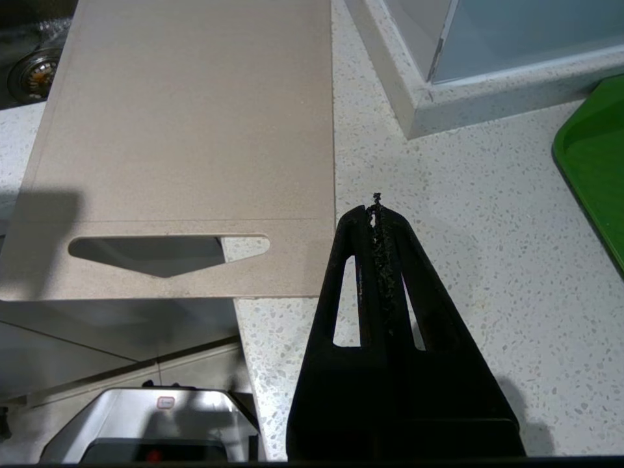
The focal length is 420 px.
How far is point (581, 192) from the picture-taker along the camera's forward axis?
321mm

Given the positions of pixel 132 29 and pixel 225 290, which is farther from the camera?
pixel 132 29

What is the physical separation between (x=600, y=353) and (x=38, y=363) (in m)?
0.941

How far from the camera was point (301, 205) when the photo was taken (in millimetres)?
332

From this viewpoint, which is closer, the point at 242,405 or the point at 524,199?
the point at 524,199

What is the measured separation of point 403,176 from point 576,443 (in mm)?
221

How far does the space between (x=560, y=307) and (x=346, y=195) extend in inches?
7.09

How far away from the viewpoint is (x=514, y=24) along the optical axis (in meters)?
0.291

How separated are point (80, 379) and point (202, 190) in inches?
42.47

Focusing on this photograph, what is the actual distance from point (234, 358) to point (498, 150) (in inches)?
39.44

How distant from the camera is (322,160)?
348mm

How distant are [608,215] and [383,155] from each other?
188 mm

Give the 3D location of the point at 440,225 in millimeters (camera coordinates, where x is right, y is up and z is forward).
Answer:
(100, 6, 324)

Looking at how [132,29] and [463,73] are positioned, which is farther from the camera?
[132,29]

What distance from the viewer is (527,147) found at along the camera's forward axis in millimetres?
353

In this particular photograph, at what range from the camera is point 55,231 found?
0.331m

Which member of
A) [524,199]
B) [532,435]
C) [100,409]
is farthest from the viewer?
[100,409]

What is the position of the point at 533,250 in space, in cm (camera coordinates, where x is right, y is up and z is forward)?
(17.0, -1.3, 31.6)

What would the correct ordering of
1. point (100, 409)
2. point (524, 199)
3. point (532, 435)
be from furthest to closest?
point (100, 409)
point (524, 199)
point (532, 435)

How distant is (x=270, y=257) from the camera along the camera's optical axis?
31.6 centimetres

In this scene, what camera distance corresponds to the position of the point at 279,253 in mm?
317

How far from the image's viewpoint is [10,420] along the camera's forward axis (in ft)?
3.725

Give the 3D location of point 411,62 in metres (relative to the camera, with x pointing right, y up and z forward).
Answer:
(0.078, 0.135, 0.327)
